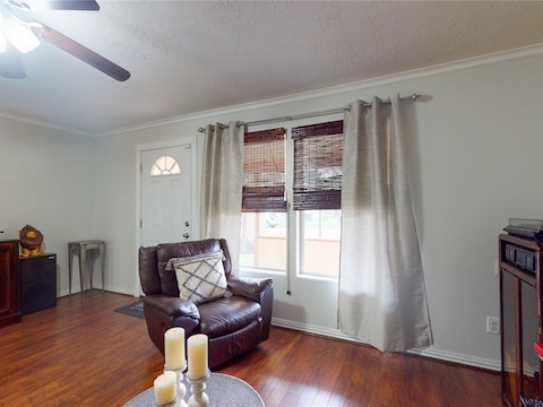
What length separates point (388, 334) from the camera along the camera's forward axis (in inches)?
88.5

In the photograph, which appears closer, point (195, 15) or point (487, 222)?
point (195, 15)

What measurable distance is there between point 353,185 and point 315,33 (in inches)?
48.4

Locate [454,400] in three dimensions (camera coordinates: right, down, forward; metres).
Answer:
(1.16, 1.25, 1.74)

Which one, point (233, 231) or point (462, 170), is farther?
point (233, 231)

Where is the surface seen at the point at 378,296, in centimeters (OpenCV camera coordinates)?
(90, 78, 230)

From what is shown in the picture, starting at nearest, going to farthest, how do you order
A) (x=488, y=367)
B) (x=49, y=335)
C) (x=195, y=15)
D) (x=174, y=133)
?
(x=195, y=15), (x=488, y=367), (x=49, y=335), (x=174, y=133)

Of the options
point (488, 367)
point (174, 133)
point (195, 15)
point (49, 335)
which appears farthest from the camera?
point (174, 133)

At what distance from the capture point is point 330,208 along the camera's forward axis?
2647mm

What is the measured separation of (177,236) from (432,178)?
9.63 ft

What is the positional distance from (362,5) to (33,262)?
4168 mm

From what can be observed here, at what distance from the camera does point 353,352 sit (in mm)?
2348

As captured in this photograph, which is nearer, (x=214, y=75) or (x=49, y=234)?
(x=214, y=75)

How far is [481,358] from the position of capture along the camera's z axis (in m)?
2.10

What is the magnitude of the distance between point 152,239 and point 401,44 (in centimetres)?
351

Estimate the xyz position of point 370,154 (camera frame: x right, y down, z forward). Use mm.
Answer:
(872, -433, 2420)

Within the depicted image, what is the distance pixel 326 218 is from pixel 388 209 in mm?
620

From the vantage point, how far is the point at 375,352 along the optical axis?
7.67ft

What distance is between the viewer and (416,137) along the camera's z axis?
7.58 ft

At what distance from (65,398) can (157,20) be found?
8.04 ft

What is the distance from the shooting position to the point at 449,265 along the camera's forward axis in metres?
2.21

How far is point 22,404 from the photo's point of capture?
175 cm

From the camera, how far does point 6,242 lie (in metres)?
2.99
